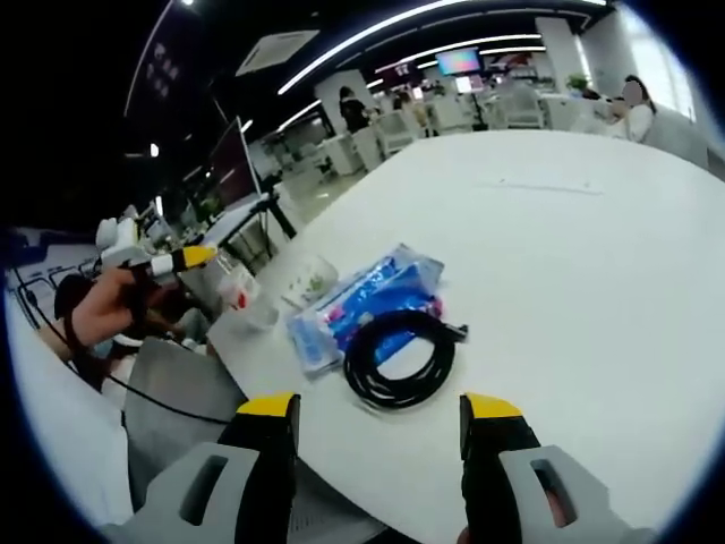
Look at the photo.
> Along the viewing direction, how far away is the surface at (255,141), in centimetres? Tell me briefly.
The surface at (255,141) lies at roughly 422.8 centimetres from the camera.
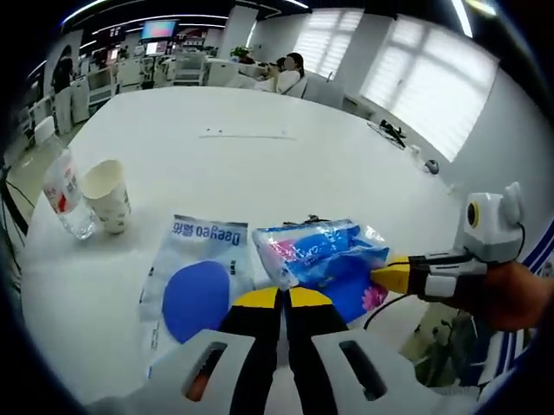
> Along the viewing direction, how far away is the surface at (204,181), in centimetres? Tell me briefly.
The surface at (204,181) lies at roughly 29.9 centimetres from the camera.
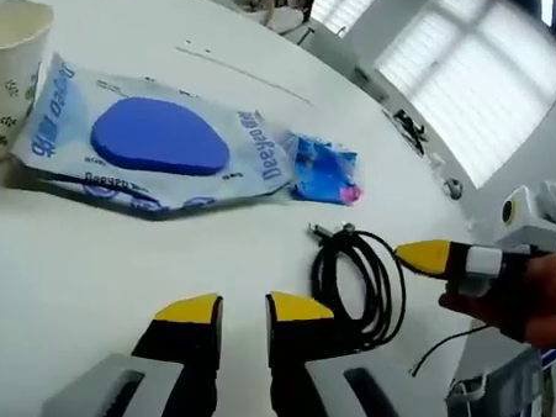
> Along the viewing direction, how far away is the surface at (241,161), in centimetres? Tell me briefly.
The surface at (241,161) lies at roughly 21.6 centimetres from the camera.
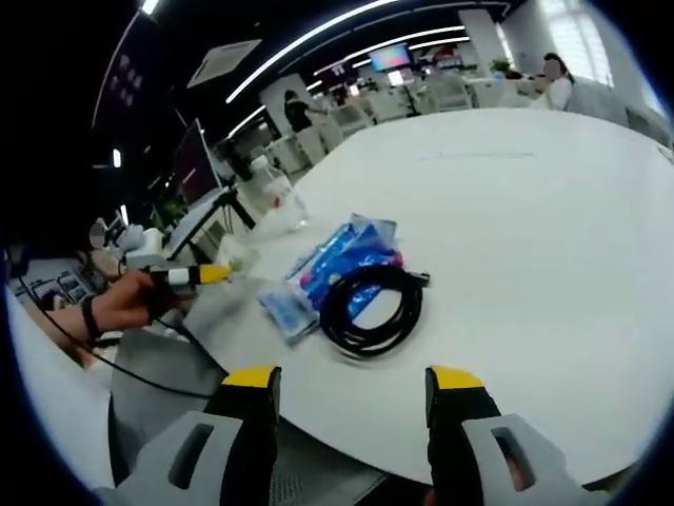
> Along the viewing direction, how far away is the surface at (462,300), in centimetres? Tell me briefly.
The surface at (462,300) lies at roughly 20.9 centimetres from the camera.
